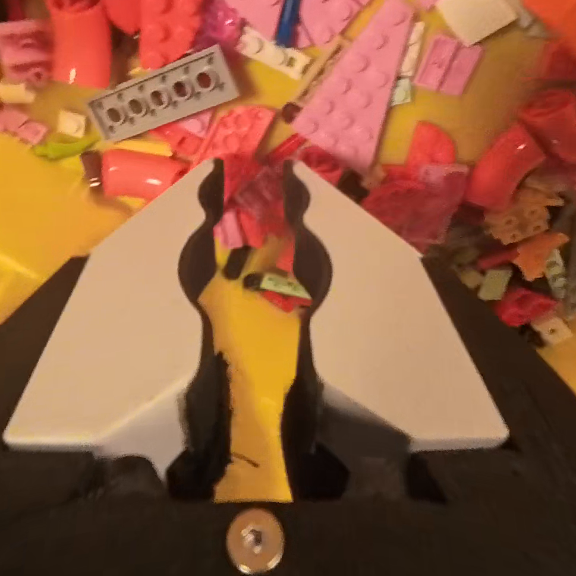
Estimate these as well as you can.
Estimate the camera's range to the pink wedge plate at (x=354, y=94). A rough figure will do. 14 centimeters
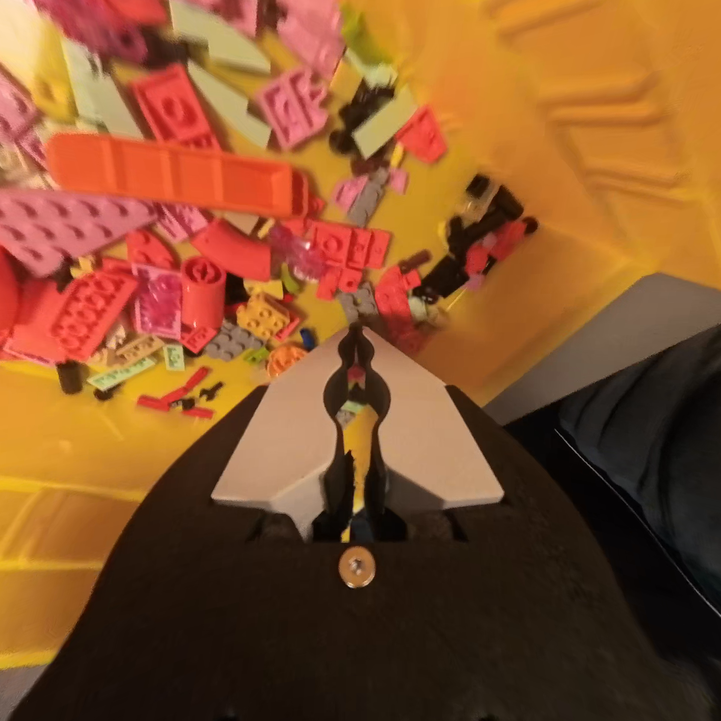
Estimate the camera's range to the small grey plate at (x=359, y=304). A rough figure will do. 15 centimeters
